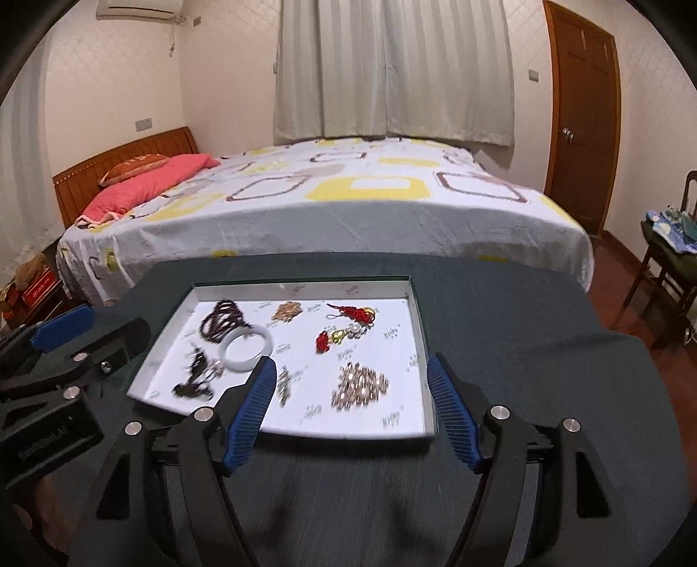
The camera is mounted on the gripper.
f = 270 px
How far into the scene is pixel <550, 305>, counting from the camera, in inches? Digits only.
13.0
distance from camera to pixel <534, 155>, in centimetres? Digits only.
144.1
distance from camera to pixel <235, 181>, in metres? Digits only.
0.842
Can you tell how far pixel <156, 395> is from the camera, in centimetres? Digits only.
23.7
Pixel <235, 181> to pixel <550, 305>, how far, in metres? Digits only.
0.987
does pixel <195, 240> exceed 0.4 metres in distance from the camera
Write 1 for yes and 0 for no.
1
